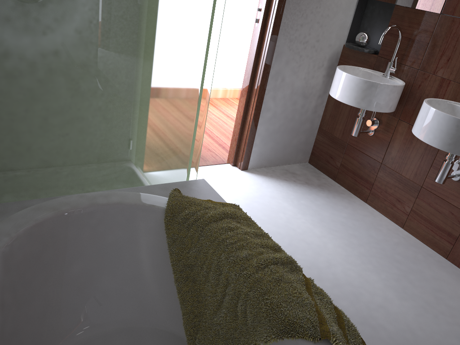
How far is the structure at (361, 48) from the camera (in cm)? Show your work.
Opposite edges: (344, 44), (378, 52)
Real size ≈ 23.4 cm
Apparent size = √((378 - 344)² + (52 - 44)²) = 35 px
Focal length ≈ 400 px
Distance from the camera = focal length × real size / apparent size = 400 × 23.4 / 35 = 267.4 cm
